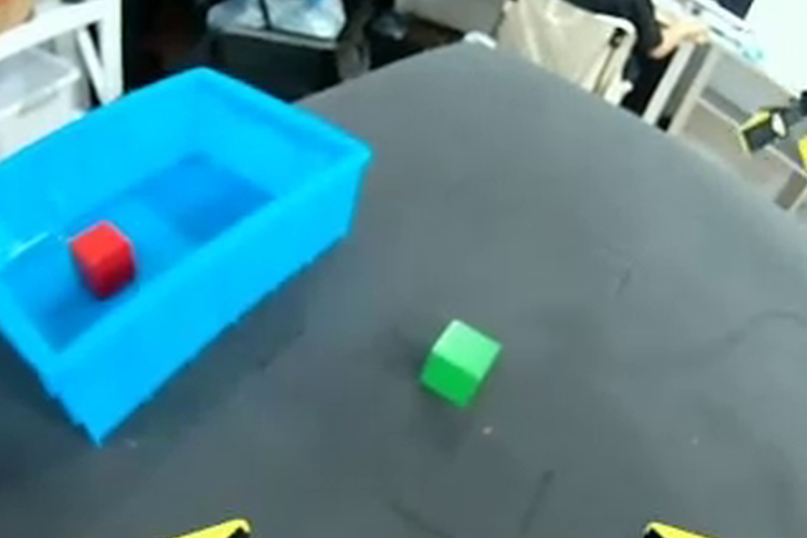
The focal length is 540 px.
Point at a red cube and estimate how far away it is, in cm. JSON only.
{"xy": [100, 257], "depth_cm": 25.2}
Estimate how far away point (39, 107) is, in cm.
97.0
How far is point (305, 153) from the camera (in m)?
0.328
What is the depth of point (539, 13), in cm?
154.0
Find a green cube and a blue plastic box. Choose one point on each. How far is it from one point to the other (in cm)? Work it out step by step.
Green cube: at (463, 361), depth ≈ 28.4 cm
Blue plastic box: at (214, 305), depth ≈ 26.0 cm
Offset in the image plane ≈ 13.3 cm
Depth offset = 28.4 - 26.0 = 2.4 cm
Distance = √(offset in the image plane² + depth offset²) = √(13.3² + 2.4²) = 13.5 cm
